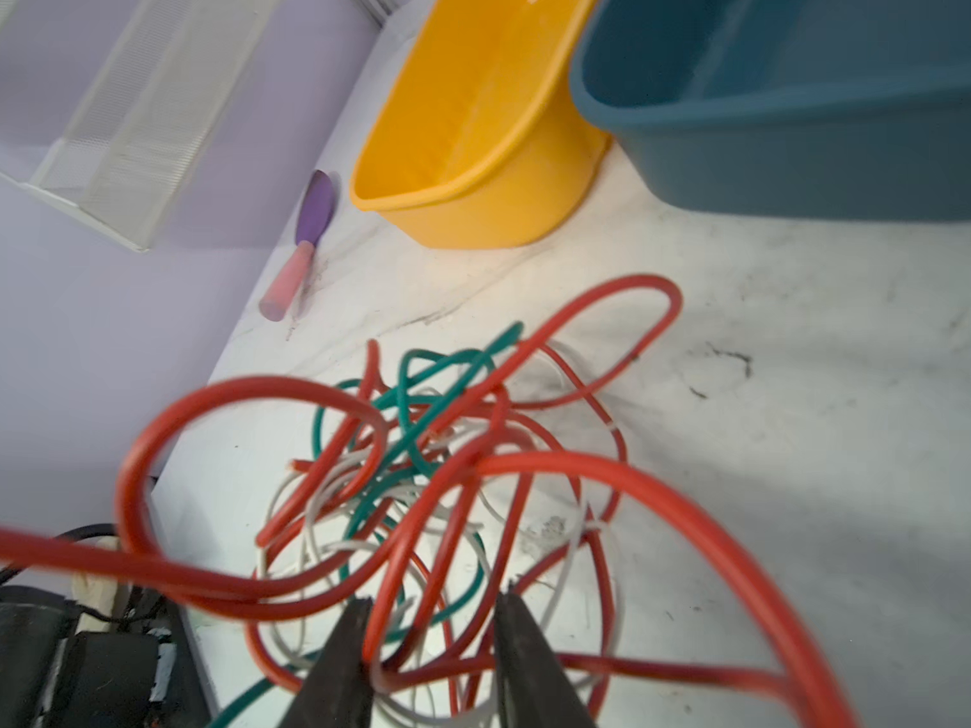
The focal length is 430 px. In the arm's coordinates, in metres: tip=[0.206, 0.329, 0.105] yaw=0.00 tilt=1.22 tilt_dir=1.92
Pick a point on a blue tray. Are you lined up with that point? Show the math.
Blue tray: at (772, 107)
Spot straight below the gripper: (600, 644)
Gap right in the image ≈ 0.101 m
Gap up in the image ≈ 0.102 m
Image right, in the arm's axes = (cos(yaw), sin(yaw)) = (cos(0.00), sin(0.00)) = (1.000, 0.000)
Image up, in the arm's axes = (-sin(yaw), cos(yaw)) = (0.000, 1.000)
Move = gap right × image right + gap up × image up = 0.101 × (1.000, 0.000) + 0.102 × (0.000, 1.000) = (0.101, 0.102) m
New position = tip + move = (0.206, 0.329) + (0.101, 0.102) = (0.307, 0.431) m
Length of the move = √(0.101² + 0.102²) = 0.144 m
Lined up (within 0.02 m)? 0.144 ≥ 0.02, so no
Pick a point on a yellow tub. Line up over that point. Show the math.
Yellow tub: at (469, 107)
Spot straight below the gripper: (600, 644)
Gap right in the image ≈ -0.016 m
Gap up in the image ≈ 0.342 m
Image right, in the arm's axes = (cos(yaw), sin(yaw)) = (cos(0.00), sin(0.00)) = (1.000, 0.000)
Image up, in the arm's axes = (-sin(yaw), cos(yaw)) = (0.000, 1.000)
Move = gap right × image right + gap up × image up = -0.016 × (1.000, 0.000) + 0.342 × (0.000, 1.000) = (-0.016, 0.342) m
New position = tip + move = (0.206, 0.329) + (-0.016, 0.342) = (0.190, 0.671) m
Length of the move = √((-0.016)² + 0.342²) = 0.342 m
Lined up to begin with (within 0.02 m)? 0.342 ≥ 0.02, so no
